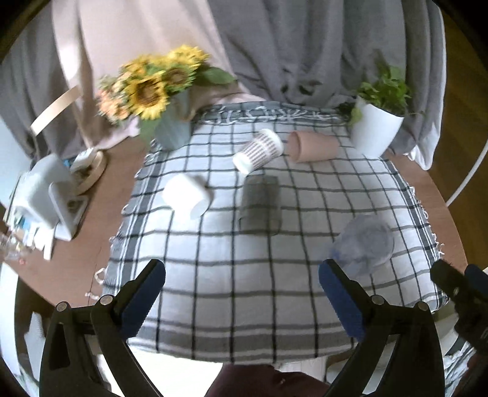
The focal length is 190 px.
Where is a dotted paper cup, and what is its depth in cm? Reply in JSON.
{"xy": [267, 145], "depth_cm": 37.1}
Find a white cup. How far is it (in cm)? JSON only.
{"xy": [183, 193], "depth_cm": 30.3}
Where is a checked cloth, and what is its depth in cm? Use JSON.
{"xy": [238, 298], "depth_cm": 25.5}
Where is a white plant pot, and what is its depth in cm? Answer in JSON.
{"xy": [371, 135], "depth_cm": 37.1}
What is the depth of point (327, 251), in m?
0.287
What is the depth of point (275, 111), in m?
0.513
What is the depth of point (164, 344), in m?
0.210
